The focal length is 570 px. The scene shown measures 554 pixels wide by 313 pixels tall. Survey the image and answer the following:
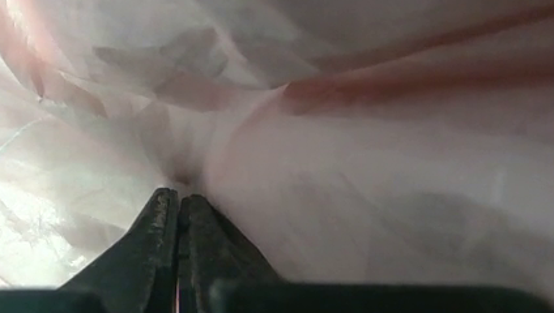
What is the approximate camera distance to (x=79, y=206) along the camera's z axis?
0.14 meters

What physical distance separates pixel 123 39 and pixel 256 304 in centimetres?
10.6

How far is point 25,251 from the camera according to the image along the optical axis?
0.14 m

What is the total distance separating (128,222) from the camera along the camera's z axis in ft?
0.47

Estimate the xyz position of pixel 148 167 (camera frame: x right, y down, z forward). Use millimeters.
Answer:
(-33, 3, 140)

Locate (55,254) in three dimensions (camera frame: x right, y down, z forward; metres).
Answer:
(-0.059, 0.026, 0.144)

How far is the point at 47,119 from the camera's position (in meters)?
0.13

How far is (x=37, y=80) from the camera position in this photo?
132 millimetres

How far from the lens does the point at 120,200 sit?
0.14 meters

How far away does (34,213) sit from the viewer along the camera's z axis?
5.51 inches

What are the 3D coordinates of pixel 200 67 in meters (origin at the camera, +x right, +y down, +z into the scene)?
(-0.019, -0.022, 0.134)

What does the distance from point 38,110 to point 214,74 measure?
1.77 inches

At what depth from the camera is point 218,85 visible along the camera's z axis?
0.14 m

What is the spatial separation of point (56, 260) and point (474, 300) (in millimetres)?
130

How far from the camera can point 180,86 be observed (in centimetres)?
13.5
